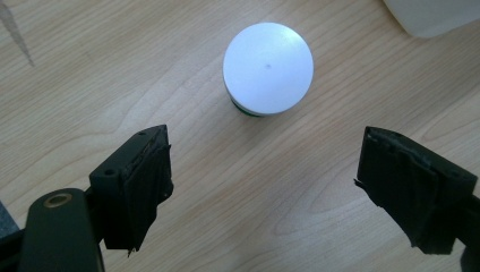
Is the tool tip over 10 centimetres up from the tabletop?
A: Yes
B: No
B
